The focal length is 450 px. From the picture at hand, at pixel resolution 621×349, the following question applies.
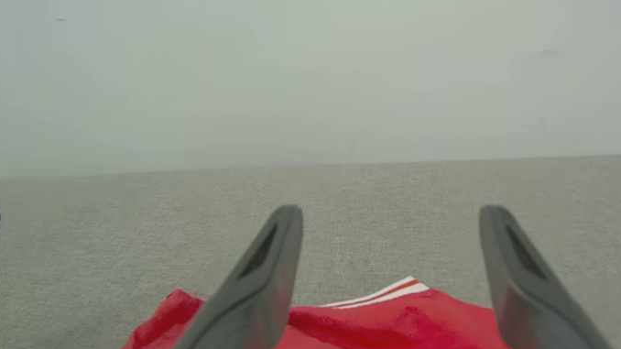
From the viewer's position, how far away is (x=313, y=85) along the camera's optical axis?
0.635 m

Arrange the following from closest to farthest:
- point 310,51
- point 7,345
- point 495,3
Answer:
1. point 7,345
2. point 495,3
3. point 310,51

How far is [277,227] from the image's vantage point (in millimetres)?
100

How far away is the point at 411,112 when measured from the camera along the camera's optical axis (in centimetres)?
61.9

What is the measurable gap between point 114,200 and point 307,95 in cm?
28.0

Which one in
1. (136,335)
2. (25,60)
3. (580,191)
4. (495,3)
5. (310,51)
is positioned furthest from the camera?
(25,60)

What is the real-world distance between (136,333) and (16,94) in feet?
2.013

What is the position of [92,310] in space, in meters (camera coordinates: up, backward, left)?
(-0.099, -0.345, 0.156)

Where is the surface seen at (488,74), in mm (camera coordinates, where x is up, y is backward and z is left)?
(134, -569, -236)

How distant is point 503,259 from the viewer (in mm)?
83

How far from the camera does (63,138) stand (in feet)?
2.553

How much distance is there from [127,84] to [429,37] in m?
0.437

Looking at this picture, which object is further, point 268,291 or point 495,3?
point 495,3

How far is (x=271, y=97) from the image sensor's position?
0.658m

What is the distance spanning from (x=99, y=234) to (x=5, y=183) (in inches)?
10.43

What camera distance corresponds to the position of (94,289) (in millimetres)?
365

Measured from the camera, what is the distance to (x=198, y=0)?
2.024 feet

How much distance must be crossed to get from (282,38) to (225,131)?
0.170 metres

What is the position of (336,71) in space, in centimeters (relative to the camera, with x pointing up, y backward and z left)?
(14.0, -61.8, -3.7)

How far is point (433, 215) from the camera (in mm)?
373

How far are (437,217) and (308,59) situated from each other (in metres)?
0.333

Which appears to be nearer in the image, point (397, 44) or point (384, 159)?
point (397, 44)

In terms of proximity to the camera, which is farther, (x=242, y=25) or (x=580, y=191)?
(x=242, y=25)
